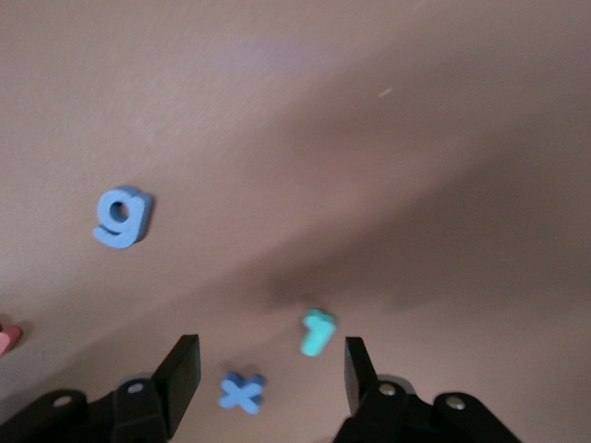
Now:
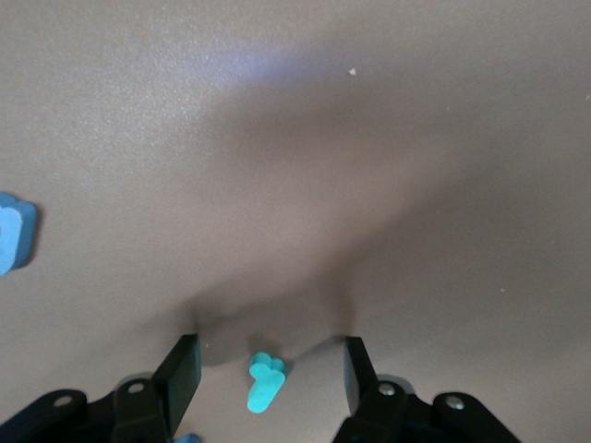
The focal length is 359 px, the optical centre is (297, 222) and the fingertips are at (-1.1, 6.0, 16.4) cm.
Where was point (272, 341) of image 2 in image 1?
[323, 300]
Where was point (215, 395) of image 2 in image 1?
[277, 342]
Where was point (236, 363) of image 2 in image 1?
[293, 315]
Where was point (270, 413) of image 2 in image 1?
[321, 357]
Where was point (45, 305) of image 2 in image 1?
[154, 269]
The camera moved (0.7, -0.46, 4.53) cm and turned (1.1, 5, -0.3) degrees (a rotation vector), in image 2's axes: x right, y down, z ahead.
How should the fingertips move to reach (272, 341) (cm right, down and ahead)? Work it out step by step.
Same point in image 1: (323, 300)
Lens distortion: small
Corrected for the turn = (323, 300) rotated by (-1.1, -5, 0.3) degrees = (291, 307)
Disparity in y = 307 − 341 = -34 px
Pixels from centre = 307 − 222 = 85 px
Depth = (focal length × move down − pixels from centre × move ahead) / disparity = (359 × (-0.46) − 85 × 4.53) / (-34) = (-165.14 − 385.05) / (-34) = -550.19 / (-34) = 16.2 cm
Right of the camera = (x − centre x) × depth / focal length = (272 − 297) × 16.2 / 359 = -1.1 cm
Down from the camera = (y − centre y) × depth / focal length = (341 − 222) × 16.2 / 359 = 5.4 cm
From the fingertips = (right, down, depth) − fingertips = (-1.1, 5.4, 16.2) − (-1.1, 6.0, 16.4) = (0.0, -0.6, -0.2) cm
If I closed now, would that point be between the fingertips? yes
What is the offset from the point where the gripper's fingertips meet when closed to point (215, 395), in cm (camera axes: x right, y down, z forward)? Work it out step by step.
Same point in image 1: (277, 342)
Lens distortion: small
Corrected for the turn = (277, 342) rotated by (-1.1, -5, 0.3) degrees = (244, 351)
Disparity in y = 351 − 395 = -44 px
Pixels from centre = 351 − 222 = 129 px
Depth = (focal length × move down − pixels from centre × move ahead) / disparity = (359 × (-0.46) − 129 × 4.53) / (-44) = (-165.14 − 584.37) / (-44) = -749.51 / (-44) = 17.0 cm
Right of the camera = (x − centre x) × depth / focal length = (215 − 297) × 17.0 / 359 = -3.9 cm
Down from the camera = (y − centre y) × depth / focal length = (395 − 222) × 17.0 / 359 = 8.2 cm
From the fingertips = (right, down, depth) − fingertips = (-3.9, 8.2, 17.0) − (-1.1, 6.0, 16.4) = (-2.8, 2.2, 0.6) cm
If I closed now, would that point be between the fingertips? no
